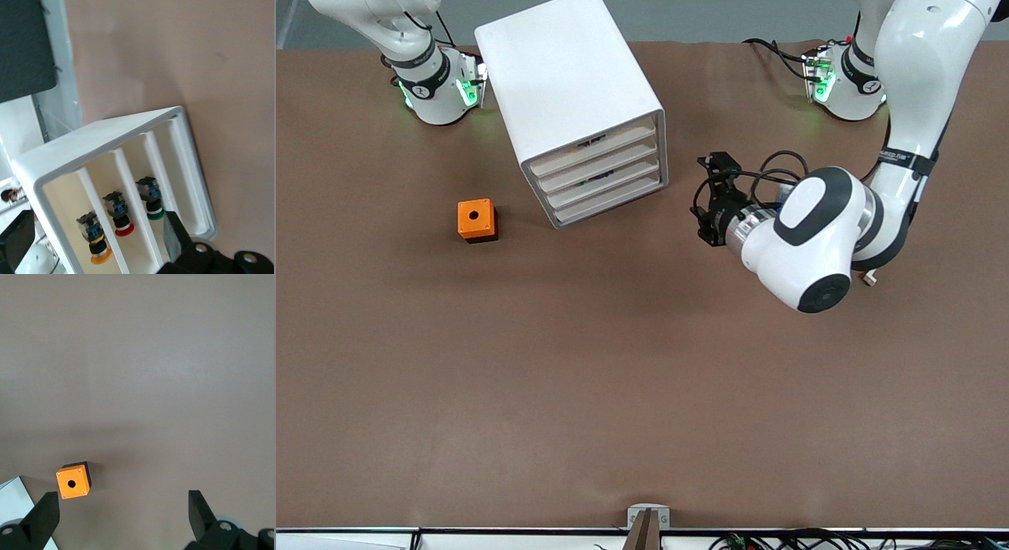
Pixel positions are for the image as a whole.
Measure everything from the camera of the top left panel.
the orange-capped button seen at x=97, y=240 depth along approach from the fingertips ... 0.19 meters
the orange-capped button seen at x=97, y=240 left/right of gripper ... left
